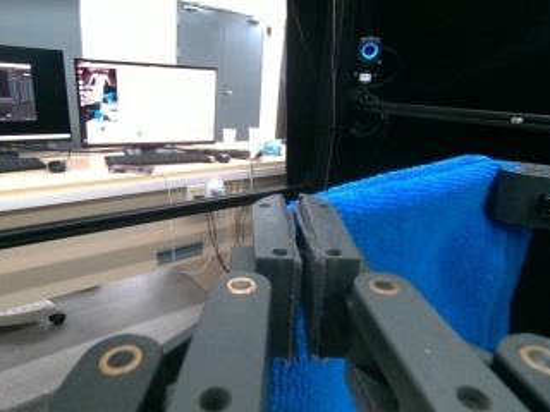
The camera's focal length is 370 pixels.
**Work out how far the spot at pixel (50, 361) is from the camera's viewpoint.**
Its depth is about 140.3 centimeters.

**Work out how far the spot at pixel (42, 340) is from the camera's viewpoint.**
Its depth is about 150.5 centimeters.

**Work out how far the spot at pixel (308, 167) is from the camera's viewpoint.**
Its depth is about 148.6 centimeters.

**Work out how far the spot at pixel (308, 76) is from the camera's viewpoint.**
Its depth is about 134.3 centimeters.

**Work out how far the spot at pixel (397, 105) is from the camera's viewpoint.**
Its depth is about 130.1 centimeters.

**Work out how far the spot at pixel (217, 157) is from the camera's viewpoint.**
Its depth is about 171.4 centimeters.

